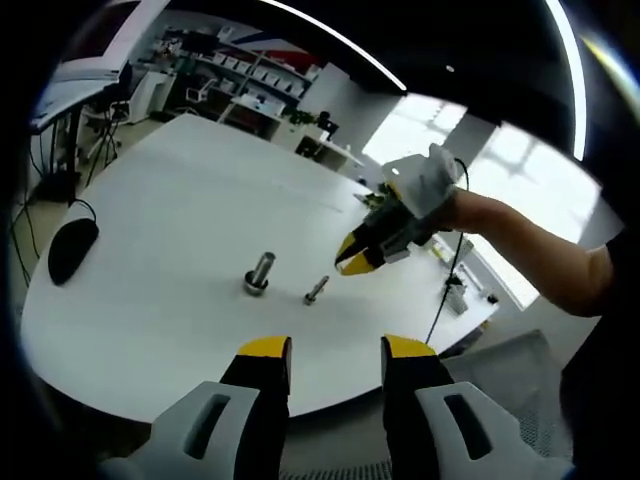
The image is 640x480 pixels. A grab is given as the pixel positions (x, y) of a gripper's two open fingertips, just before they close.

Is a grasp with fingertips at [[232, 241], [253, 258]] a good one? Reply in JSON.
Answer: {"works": false, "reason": "misses"}

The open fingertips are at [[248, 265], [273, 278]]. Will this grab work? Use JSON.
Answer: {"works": true}

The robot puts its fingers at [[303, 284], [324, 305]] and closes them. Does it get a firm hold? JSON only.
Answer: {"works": true}

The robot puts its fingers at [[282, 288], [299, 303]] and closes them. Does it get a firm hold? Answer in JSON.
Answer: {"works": false, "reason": "misses"}

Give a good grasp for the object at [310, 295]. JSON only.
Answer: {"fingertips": [[307, 286], [322, 301]]}

